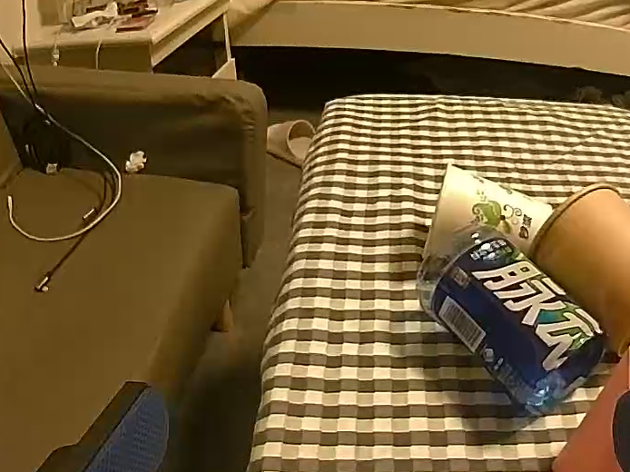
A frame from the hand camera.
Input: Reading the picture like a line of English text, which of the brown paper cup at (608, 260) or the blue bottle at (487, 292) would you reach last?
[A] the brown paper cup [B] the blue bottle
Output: [A] the brown paper cup
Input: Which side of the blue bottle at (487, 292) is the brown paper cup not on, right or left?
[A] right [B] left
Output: [B] left
